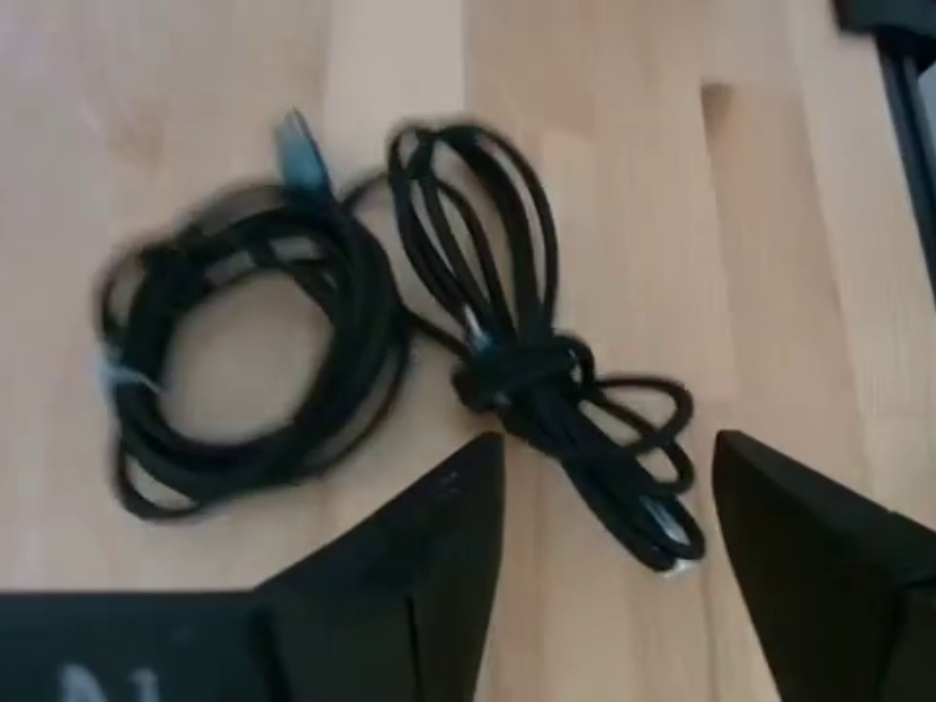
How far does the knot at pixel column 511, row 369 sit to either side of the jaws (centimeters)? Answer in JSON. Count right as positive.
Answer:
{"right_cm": -2.0}
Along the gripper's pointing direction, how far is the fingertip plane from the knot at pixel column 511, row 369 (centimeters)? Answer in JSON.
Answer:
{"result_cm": 5.6}
